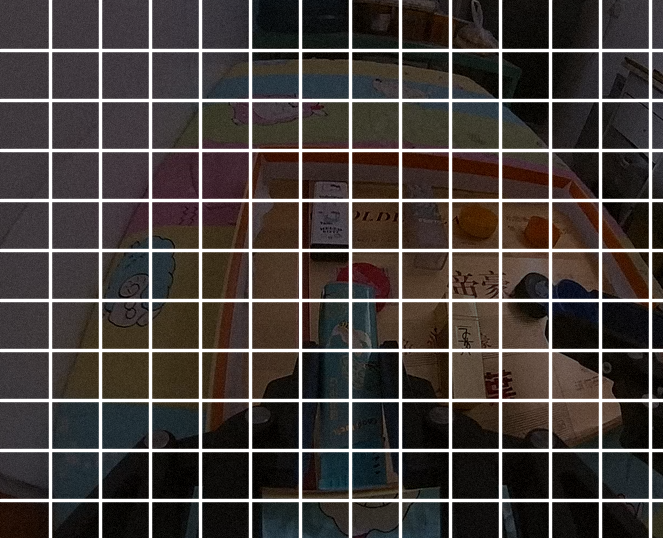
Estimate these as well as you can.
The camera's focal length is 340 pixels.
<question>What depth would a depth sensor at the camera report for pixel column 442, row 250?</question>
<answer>19.2 cm</answer>
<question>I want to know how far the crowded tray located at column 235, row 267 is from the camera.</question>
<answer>17.0 cm</answer>
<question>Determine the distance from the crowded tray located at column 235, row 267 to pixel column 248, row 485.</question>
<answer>12.6 cm</answer>
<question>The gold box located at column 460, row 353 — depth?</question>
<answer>15.0 cm</answer>
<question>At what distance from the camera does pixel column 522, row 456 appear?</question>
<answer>6.3 cm</answer>
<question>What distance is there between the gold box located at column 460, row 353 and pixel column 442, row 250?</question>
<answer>6.7 cm</answer>
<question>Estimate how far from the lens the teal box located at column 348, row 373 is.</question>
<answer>11.3 cm</answer>
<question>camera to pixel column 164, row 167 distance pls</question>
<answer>28.1 cm</answer>
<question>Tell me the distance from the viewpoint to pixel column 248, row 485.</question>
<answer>5.6 cm</answer>
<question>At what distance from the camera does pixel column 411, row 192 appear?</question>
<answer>23.2 cm</answer>
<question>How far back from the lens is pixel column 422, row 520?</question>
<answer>11.2 cm</answer>
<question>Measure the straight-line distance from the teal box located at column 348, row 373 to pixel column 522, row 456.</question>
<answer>6.5 cm</answer>
